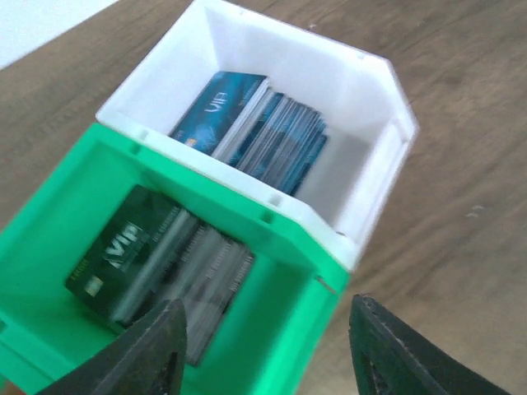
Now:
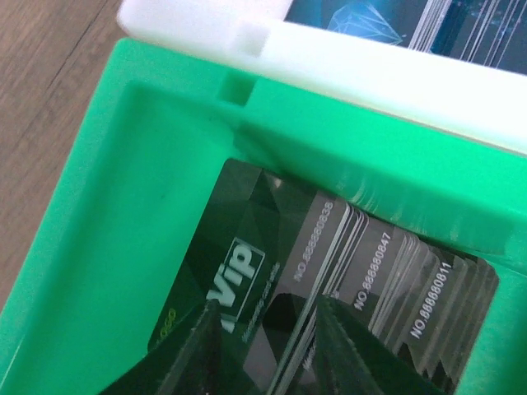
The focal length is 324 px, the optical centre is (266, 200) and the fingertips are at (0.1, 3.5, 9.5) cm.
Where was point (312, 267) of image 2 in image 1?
[164, 236]
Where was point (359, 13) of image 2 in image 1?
[205, 129]
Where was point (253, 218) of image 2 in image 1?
[140, 213]
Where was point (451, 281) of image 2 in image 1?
[230, 253]
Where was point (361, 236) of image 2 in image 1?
[190, 225]
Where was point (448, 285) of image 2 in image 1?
[228, 254]
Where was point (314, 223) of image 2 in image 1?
[169, 216]
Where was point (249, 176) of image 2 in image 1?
[143, 193]
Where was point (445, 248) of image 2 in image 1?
[230, 237]
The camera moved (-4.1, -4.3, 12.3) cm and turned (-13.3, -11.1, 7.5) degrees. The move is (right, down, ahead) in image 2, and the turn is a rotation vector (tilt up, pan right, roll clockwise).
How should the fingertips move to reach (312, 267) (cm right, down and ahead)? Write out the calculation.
Same point in image 1: (164, 236)
Lens distortion: small
Corrected for the turn = (164, 236) rotated by (13.3, 11.1, -7.5) degrees = (230, 169)
Disparity in y = 169 - 267 = -98 px
Pixels from centre = 169 - 200 = -31 px
Depth = (focal length · move down - pixels from centre · move ahead) / disparity = (324 · (-4.3) - (-31) · 12.3) / (-98) = (-1393.2 - (-381.3)) / (-98) = -1011.9 / (-98) = 10.3 cm
Right of the camera = (x - centre x) · depth / focal length = (312 - 266) · 10.3 / 324 = 1.5 cm
Down from the camera = (y - centre y) · depth / focal length = (267 - 200) · 10.3 / 324 = 2.1 cm
From the fingertips = (right, down, depth) - fingertips = (1.5, 2.1, 10.3) - (0.1, 3.5, 9.5) = (1.4, -1.4, 0.8) cm
If I closed now, would that point be between the fingertips? maybe
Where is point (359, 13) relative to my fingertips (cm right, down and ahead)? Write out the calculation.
Same point in image 1: (205, 129)
Lens distortion: small
Corrected for the turn = (205, 129) rotated by (13.3, 11.1, -7.5) degrees = (252, 52)
Disparity in x = 252 - 359 = -107 px
Pixels from centre = 252 - 266 = -14 px
Depth = (focal length · move right - pixels from centre · move ahead) / disparity = (324 · (-4.1) - (-14) · 12.3) / (-107) = (-1328.4 - (-172.2)) / (-107) = -1156.2 / (-107) = 10.8 cm
Right of the camera = (x - centre x) · depth / focal length = (359 - 266) · 10.8 / 324 = 3.1 cm
Down from the camera = (y - centre y) · depth / focal length = (13 - 200) · 10.8 / 324 = -6.2 cm
From the fingertips = (right, down, depth) - fingertips = (3.1, -6.2, 10.8) - (0.1, 3.5, 9.5) = (3.0, -9.7, 1.3) cm
If I closed now, would that point be between the fingertips? no
